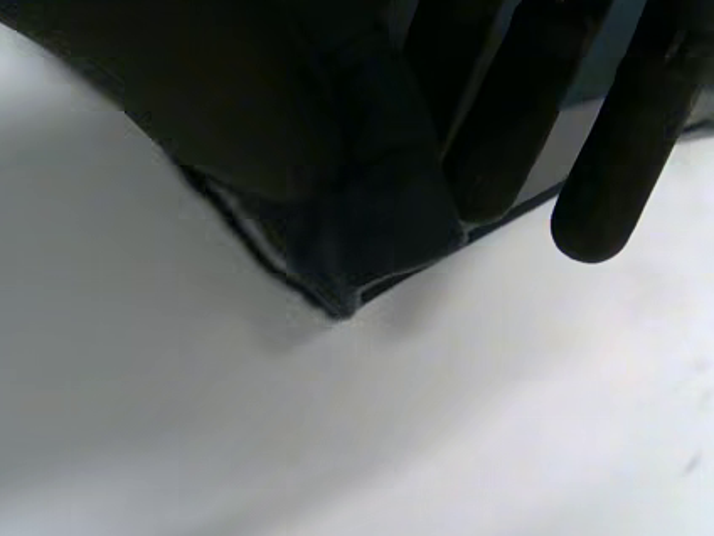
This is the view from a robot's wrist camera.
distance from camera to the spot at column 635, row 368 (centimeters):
22.5
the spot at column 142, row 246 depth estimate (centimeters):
16.4
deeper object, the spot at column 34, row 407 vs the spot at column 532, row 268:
spot at column 532, row 268
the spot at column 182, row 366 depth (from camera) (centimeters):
16.4
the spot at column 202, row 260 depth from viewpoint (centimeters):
17.0
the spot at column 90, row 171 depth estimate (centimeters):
16.2
